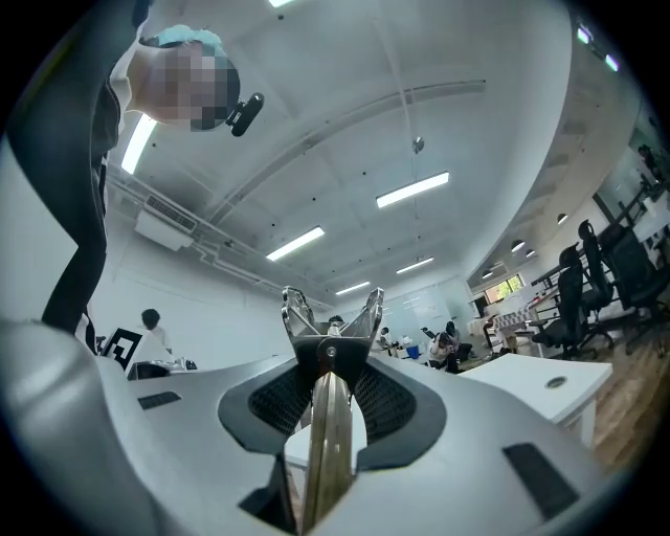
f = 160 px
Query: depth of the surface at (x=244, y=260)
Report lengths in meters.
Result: ~3.517 m
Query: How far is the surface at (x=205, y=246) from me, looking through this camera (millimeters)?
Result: ~2274 mm
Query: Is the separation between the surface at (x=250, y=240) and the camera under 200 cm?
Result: no
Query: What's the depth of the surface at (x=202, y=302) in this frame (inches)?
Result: ~96.5 in
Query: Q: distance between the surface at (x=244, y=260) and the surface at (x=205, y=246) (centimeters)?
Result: ~125.4 cm
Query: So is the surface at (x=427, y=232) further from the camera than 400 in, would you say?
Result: no
